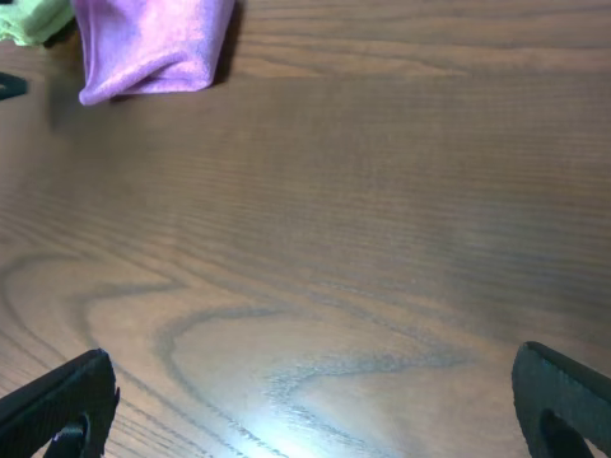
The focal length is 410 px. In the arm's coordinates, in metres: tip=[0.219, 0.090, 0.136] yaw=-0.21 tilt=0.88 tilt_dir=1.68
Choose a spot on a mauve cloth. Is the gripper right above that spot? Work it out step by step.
Mauve cloth: at (152, 38)
Going straight down, the gripper lands at: (406, 391)
Gap right in the image ≈ -0.185 m
Gap up in the image ≈ 0.282 m
Image right, in the arm's axes = (cos(yaw), sin(yaw)) = (cos(-0.21), sin(-0.21)) = (0.978, -0.208)
Image up, in the arm's axes = (-sin(yaw), cos(yaw)) = (0.208, 0.978)
Move = gap right * image right + gap up * image up = -0.185 * (0.978, -0.208) + 0.282 * (0.208, 0.978) = (-0.122, 0.314) m
Goal = tip + move = (0.219, 0.090) + (-0.122, 0.314) = (0.097, 0.404) m
Distance to move = sqrt((-0.122)^2 + 0.314^2) = 0.337 m
Lined up (within 0.02 m)? 0.337 >= 0.02, so no
